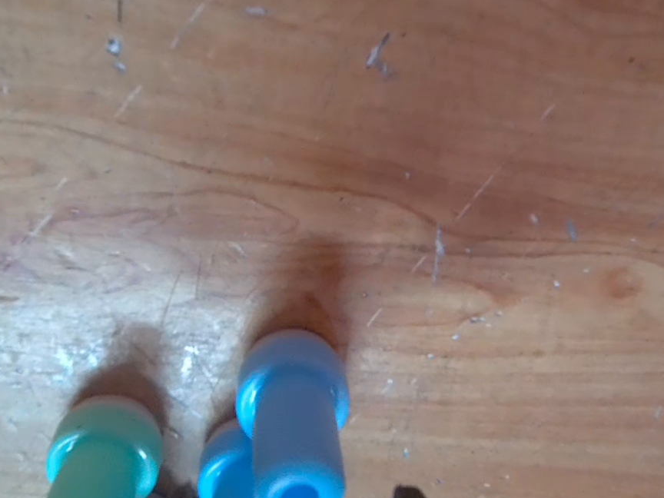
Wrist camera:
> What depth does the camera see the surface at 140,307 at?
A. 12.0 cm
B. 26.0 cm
A
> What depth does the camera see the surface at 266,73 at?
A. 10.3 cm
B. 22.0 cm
A
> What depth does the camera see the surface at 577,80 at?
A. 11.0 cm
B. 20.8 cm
A
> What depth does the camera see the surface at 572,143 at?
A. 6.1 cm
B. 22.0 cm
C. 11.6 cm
C
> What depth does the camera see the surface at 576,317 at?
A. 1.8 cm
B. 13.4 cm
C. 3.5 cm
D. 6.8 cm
B
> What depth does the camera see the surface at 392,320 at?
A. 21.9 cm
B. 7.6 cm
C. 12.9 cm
C
